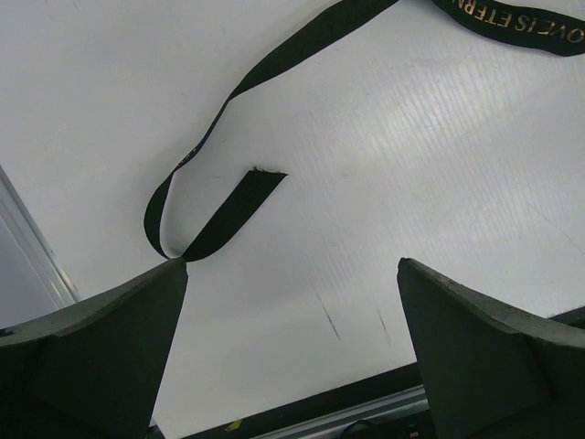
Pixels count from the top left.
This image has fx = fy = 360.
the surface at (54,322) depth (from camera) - 8 centimetres
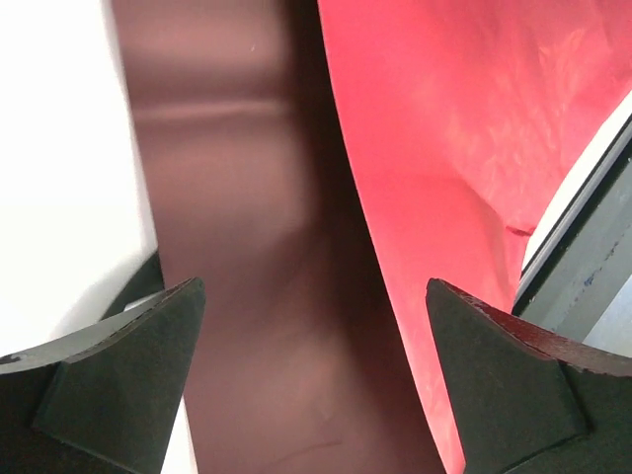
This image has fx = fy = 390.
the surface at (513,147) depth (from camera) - 27 centimetres
